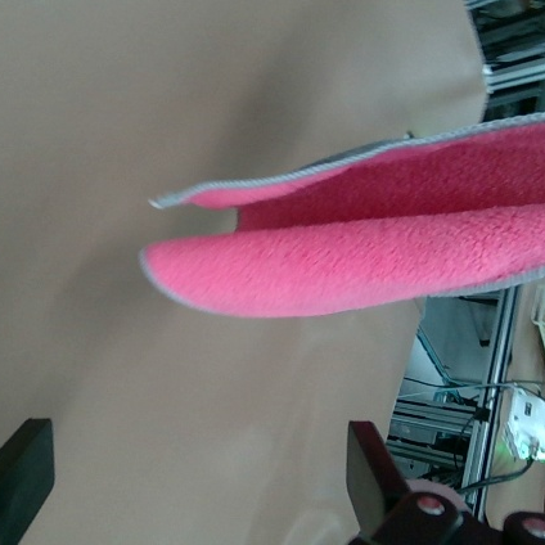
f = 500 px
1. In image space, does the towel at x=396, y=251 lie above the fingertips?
Yes.
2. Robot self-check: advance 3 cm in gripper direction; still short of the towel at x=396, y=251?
yes
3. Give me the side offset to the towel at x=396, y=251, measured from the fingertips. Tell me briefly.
Probably 8.4 cm to the right.
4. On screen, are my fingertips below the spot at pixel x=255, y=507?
No.
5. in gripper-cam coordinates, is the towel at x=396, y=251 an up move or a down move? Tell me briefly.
Up, in the camera frame.
